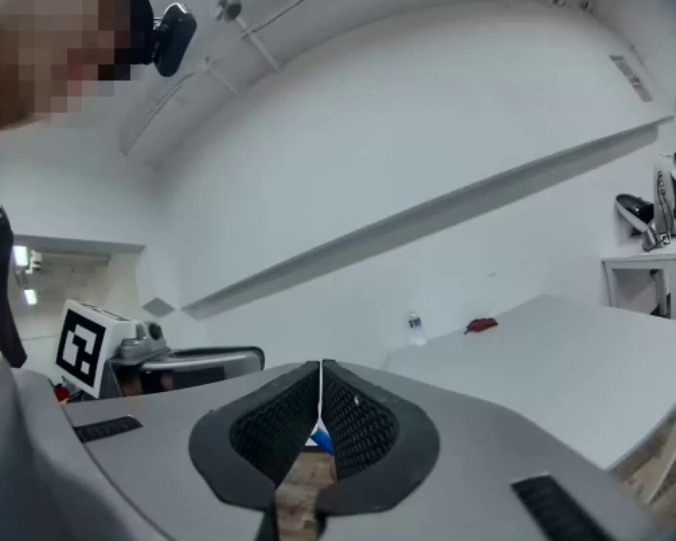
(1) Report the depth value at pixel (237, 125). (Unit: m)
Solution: 1.149 m.
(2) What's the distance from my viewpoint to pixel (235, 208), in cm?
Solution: 113.7 cm.
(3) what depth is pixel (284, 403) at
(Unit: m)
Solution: 0.076 m.
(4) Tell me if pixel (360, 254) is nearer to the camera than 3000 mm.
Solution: Yes.
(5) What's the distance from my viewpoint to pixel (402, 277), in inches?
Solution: 41.4 in.
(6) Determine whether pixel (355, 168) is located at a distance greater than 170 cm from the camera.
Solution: No.
